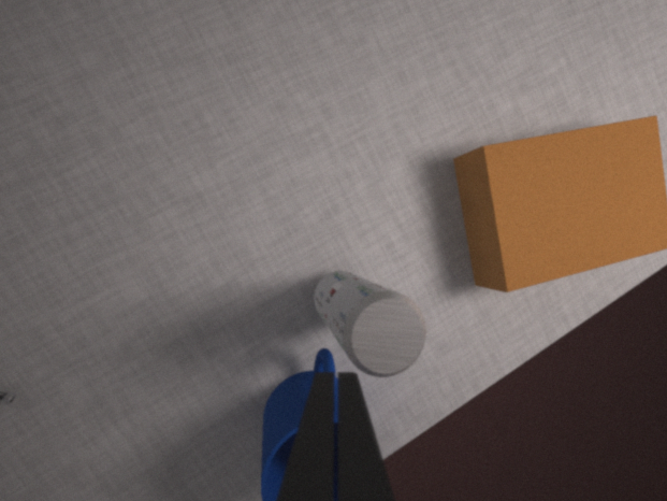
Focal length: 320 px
depth reading for the point at [90, 442]: 281 mm
the box seen at [563, 203] distance from lens: 312 mm
the point at [90, 442] to the box seen at [563, 203] straight line: 491 mm
